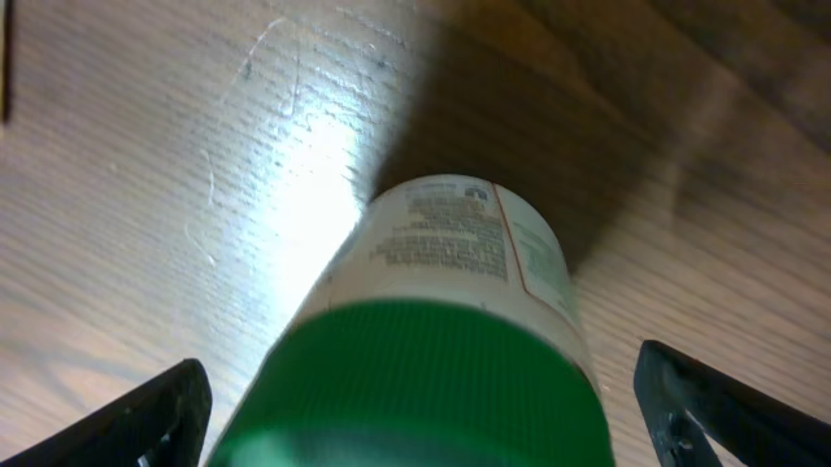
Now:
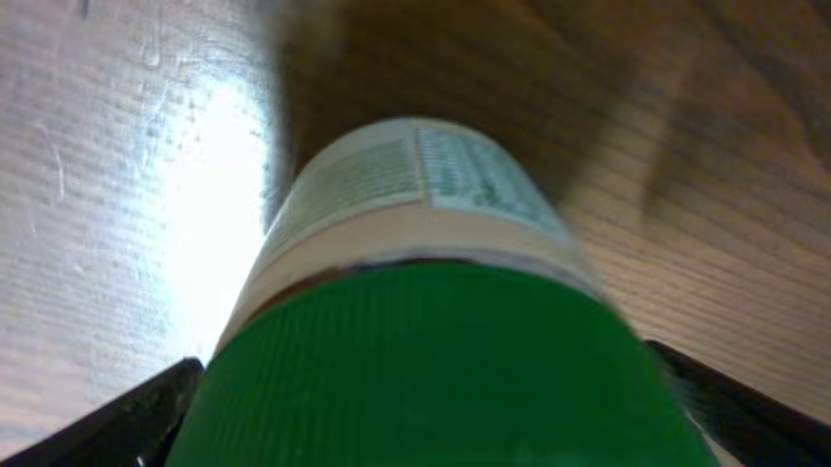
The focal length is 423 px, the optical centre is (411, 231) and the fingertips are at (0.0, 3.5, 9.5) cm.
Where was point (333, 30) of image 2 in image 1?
[424, 96]
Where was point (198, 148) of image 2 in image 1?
[308, 177]
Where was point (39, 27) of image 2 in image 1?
[216, 85]
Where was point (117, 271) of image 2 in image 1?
[238, 266]
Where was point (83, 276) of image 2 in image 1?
[213, 267]
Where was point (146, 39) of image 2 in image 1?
[285, 95]
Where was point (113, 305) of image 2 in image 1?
[231, 292]
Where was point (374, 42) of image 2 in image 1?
[456, 108]
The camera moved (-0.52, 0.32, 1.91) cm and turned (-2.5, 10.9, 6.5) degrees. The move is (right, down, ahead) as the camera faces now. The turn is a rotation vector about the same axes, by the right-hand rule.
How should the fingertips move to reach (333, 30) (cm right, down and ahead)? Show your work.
Match in image 1: (424, 96)
Lens distortion: small
With the camera's turn undone = (424, 96) rotated by (2.5, -10.9, -6.5) degrees = (326, 77)
Shift in y = 77 - 30 = 47 px
Pixels from centre = 77 - 231 = -154 px
Depth = (focal length * move down - pixels from centre * move ahead) / shift = (423 * 0.32 - (-154) * 1.91) / 47 = (135.36 - (-294.14)) / 47 = 429.5 / 47 = 9.1 cm
Right of the camera = (x - centre x) * depth / focal length = (333 - 411) * 9.1 / 423 = -1.7 cm
Down from the camera = (y - centre y) * depth / focal length = (30 - 231) * 9.1 / 423 = -4.3 cm
Offset = (right, down, depth) - fingertips = (-1.7, -4.3, 9.1) - (0.0, 3.5, 9.5) = (-1.7, -7.8, -0.4) cm
Between the fingers? no
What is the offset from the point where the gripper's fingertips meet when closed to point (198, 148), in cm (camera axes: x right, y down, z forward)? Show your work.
Match in image 1: (308, 177)
Lens distortion: small
With the camera's turn undone = (308, 177) rotated by (2.5, -10.9, -6.5) degrees = (209, 171)
Shift in y = 171 - 148 = 23 px
Pixels from centre = 171 - 231 = -60 px
Depth = (focal length * move down - pixels from centre * move ahead) / shift = (423 * 0.32 - (-60) * 1.91) / 23 = (135.36 - (-114.6)) / 23 = 249.96 / 23 = 10.9 cm
Right of the camera = (x - centre x) * depth / focal length = (198 - 411) * 10.9 / 423 = -5.5 cm
Down from the camera = (y - centre y) * depth / focal length = (148 - 231) * 10.9 / 423 = -2.1 cm
Offset = (right, down, depth) - fingertips = (-5.5, -2.1, 10.9) - (0.0, 3.5, 9.5) = (-5.5, -5.6, 1.4) cm
Between the fingers? no
